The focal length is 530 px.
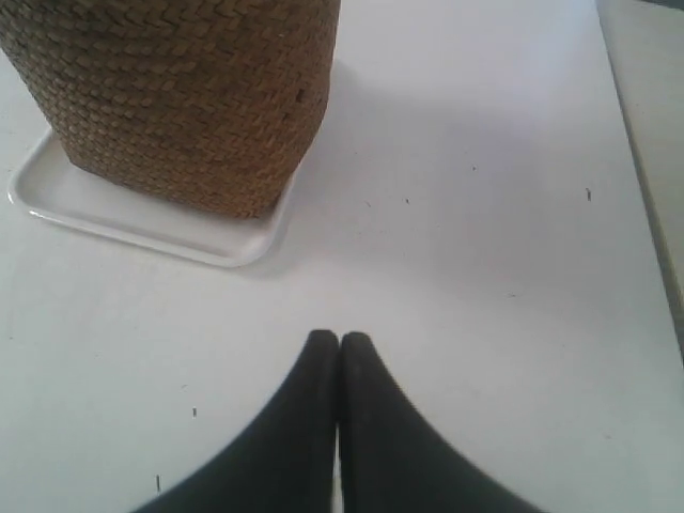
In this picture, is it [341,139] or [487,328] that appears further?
[341,139]

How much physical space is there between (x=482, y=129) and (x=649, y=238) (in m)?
0.170

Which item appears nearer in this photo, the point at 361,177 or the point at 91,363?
the point at 91,363

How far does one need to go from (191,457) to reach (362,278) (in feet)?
0.536

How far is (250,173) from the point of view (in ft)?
1.155

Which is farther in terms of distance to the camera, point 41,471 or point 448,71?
point 448,71

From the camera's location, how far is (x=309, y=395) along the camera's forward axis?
9.0 centimetres

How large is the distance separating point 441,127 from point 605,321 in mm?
219

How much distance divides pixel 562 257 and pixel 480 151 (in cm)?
12.2

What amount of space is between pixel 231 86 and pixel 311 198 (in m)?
0.157

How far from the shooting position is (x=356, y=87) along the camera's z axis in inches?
20.35

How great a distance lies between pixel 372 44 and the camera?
22.01 inches

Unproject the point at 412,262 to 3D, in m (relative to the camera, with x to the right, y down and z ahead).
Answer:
(0.055, 0.023, 0.404)

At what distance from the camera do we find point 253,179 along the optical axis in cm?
35.7

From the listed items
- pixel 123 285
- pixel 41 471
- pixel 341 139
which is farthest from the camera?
pixel 341 139

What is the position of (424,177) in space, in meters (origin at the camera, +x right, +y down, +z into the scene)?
(0.073, -0.048, 0.457)

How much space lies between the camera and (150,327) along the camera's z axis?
1.144 feet

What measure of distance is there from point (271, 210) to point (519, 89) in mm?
300

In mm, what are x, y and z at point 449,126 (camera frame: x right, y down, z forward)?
(103, -100, 499)

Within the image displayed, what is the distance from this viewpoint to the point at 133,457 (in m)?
0.302

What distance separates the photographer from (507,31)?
60.2 cm

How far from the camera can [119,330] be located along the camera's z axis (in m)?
0.345

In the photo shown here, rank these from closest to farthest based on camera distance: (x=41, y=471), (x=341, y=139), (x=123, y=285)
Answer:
(x=41, y=471)
(x=123, y=285)
(x=341, y=139)
